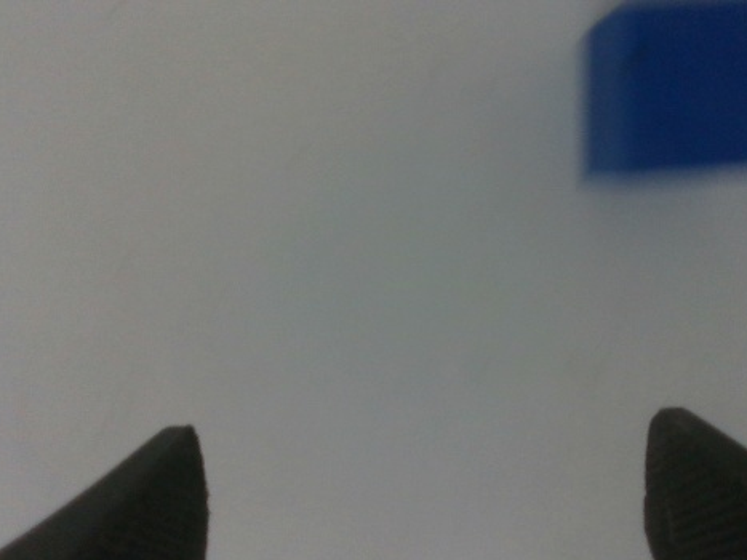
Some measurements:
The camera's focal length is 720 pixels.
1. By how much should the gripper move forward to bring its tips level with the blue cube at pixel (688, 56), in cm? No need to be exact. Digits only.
13
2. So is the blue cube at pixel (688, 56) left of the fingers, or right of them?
right
